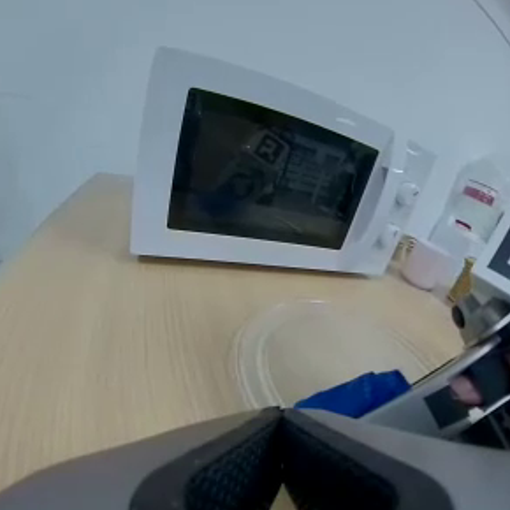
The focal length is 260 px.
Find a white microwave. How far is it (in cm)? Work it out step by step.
Location: (254, 167)
Edges: (269, 265), (296, 87)
Apparent size = √((296 - 269)² + (265 - 87)²) = 180 px
Physical size ≈ 24.2 cm
Distance from the camera = focal length × physical size / apparent size = 260 × 24.2 / 180 = 35.0 cm
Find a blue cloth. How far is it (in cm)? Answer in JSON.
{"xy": [359, 396], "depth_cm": 15.5}
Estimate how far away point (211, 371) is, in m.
0.216
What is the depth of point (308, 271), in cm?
45.8
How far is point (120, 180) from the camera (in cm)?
69.2
